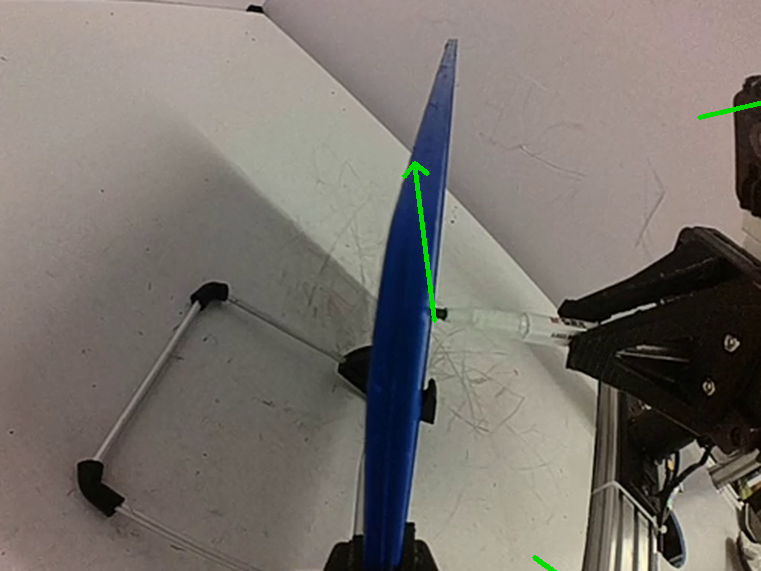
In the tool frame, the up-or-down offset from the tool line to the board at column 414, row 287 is 2.4 in up.
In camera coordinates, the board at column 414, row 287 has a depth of 2.5 in.
